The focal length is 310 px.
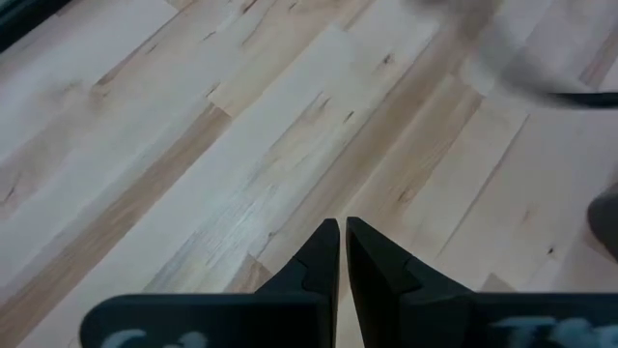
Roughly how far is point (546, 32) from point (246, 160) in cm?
35.1

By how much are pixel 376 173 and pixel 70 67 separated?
1.046 feet

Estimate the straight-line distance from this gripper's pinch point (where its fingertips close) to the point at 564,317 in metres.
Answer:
0.077

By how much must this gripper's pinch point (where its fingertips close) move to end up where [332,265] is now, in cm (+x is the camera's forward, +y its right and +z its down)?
(-3.9, -0.5, 0.1)

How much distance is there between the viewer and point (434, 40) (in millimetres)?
331

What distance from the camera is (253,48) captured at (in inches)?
12.64

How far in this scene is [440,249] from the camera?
269mm

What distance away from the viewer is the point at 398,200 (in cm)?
28.1

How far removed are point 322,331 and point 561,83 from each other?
40.1 centimetres

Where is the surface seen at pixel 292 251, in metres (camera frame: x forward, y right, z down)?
(0.265, -0.017, 0.063)

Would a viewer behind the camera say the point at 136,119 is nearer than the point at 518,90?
Yes

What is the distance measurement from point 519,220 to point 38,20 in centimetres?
51.3

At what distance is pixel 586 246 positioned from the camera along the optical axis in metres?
0.274

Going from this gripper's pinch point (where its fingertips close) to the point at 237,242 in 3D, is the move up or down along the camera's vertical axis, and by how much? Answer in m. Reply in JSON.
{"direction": "down", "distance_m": 0.036}

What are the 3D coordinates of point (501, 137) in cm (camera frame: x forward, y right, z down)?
(30.1, 18.4, -3.9)

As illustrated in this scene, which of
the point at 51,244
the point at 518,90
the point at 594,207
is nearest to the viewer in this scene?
the point at 51,244

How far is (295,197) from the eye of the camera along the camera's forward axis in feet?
0.914

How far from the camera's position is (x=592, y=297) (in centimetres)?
3.5

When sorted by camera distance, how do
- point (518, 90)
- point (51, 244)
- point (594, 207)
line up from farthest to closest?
point (518, 90), point (594, 207), point (51, 244)

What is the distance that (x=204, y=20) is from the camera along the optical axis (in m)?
0.329

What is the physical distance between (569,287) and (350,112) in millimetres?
244

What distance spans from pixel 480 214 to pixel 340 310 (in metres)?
0.151

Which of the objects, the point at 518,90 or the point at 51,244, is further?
the point at 518,90

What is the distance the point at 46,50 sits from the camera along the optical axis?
1.025 ft

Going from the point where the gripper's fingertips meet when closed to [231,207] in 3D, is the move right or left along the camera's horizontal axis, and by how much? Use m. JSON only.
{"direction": "left", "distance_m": 0.081}

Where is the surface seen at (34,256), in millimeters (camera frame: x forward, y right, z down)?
(257, -231, 65)
